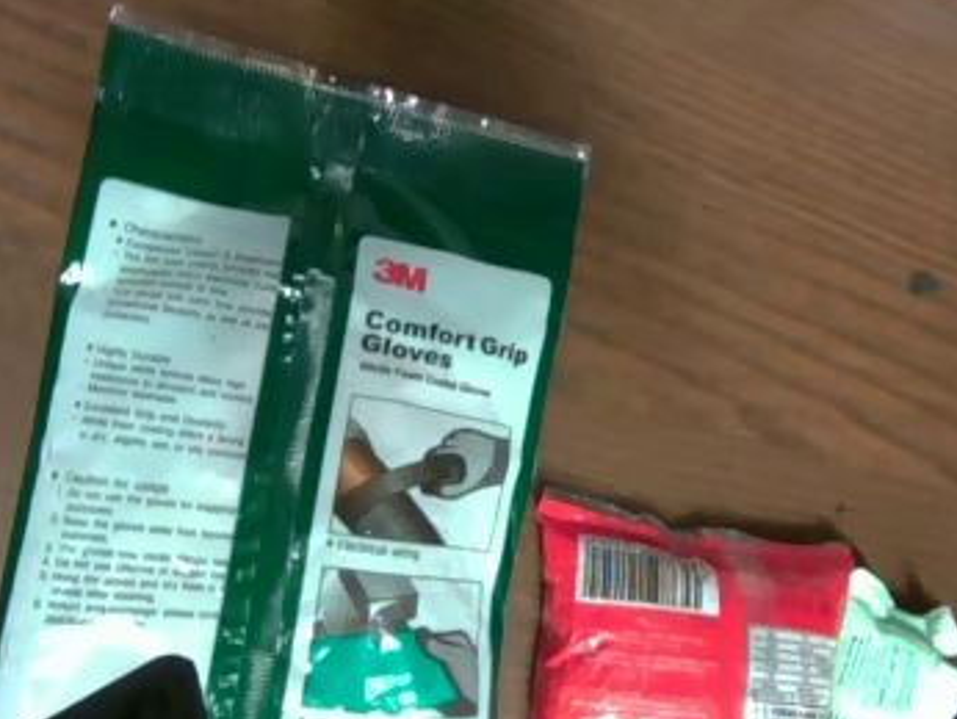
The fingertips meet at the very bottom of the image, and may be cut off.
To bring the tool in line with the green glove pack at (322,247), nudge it left.
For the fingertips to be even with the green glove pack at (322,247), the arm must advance 18cm.
